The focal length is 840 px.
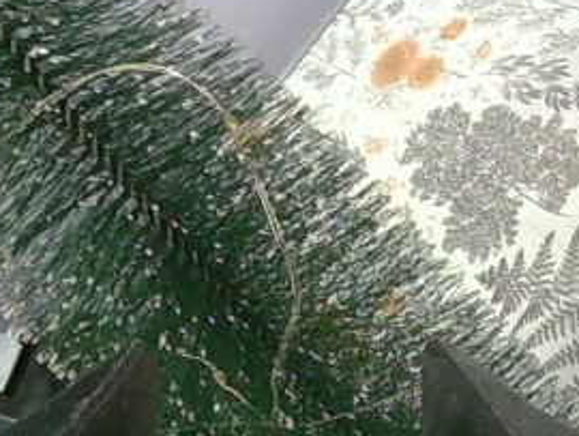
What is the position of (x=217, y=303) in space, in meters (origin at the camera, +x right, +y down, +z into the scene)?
(-0.018, 0.022, 0.215)

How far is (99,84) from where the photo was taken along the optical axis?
206 millimetres

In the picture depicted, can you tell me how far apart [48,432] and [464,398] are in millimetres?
55

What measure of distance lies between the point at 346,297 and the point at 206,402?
0.044 m

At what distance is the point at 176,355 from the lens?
0.689 ft

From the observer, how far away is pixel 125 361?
5.08 inches

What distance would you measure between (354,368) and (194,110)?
0.078 m

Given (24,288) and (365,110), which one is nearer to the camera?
(24,288)

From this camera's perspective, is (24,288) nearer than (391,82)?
Yes

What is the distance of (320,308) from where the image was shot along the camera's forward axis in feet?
0.706

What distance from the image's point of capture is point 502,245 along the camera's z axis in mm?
501

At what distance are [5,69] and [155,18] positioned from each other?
38mm

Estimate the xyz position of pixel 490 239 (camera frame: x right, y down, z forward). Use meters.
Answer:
(0.122, 0.013, 0.510)

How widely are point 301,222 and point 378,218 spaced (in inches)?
0.82

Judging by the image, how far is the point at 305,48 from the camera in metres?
0.812

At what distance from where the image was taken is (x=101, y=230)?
20.8cm

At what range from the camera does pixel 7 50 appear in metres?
0.204

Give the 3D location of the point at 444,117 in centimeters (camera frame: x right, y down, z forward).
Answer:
(10.9, -7.0, 59.3)

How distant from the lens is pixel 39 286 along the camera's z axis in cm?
20.6

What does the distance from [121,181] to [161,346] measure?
42mm
